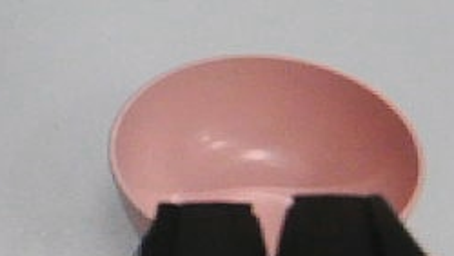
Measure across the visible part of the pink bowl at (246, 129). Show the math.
Real size ~ 13.5 cm
Opposite edges: (111, 157), (420, 157)
Size in the image = 420 - 111 = 309 px
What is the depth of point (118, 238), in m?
0.414
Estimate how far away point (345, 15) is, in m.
0.598
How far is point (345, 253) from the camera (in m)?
0.105
